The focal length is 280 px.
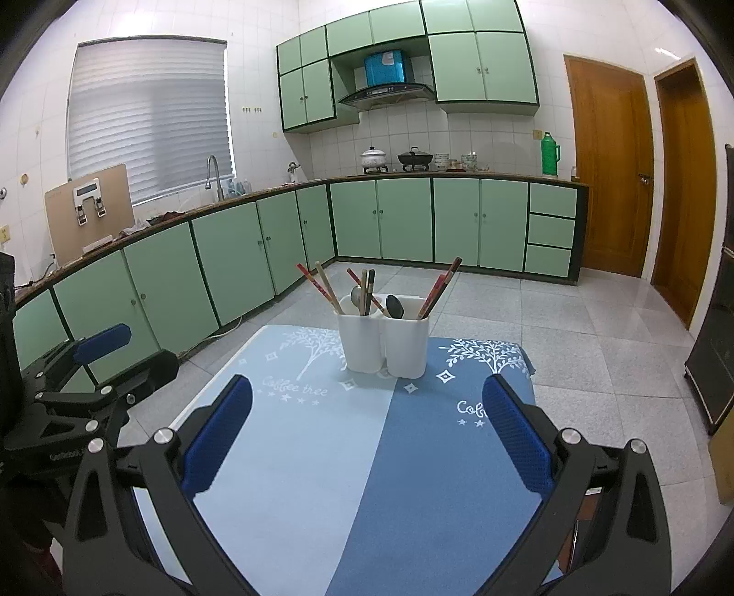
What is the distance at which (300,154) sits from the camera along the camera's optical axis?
2.694 meters

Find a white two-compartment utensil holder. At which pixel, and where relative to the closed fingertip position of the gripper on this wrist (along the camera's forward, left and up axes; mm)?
[388,342], offset (311, -31, -30)

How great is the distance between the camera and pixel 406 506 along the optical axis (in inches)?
10.24

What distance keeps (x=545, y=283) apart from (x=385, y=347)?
1.947m

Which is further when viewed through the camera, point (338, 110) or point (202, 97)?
point (338, 110)

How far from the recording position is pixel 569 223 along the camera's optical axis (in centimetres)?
158.6

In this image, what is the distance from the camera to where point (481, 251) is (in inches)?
79.62

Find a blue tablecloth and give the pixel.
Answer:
(330, 458)

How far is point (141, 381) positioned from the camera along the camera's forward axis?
10.4cm

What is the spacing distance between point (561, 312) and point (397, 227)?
141.7 cm

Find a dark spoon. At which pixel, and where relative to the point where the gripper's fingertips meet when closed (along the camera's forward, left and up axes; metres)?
(395, 306), offset (0.329, -0.043, 0.025)

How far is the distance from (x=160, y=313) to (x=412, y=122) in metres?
2.540

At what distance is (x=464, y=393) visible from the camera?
417mm

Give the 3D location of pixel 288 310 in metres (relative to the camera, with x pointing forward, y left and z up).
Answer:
(1.843, 0.534, -0.071)

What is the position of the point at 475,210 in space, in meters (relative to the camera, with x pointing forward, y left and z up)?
(1.897, -0.795, 0.664)

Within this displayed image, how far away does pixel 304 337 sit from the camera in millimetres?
603

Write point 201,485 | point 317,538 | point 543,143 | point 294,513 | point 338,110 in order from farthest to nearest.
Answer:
point 338,110, point 543,143, point 294,513, point 317,538, point 201,485

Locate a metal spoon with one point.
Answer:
[356,296]

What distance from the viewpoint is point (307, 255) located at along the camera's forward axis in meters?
2.255

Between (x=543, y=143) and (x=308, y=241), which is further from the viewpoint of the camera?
(x=308, y=241)

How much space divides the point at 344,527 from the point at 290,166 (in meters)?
2.806
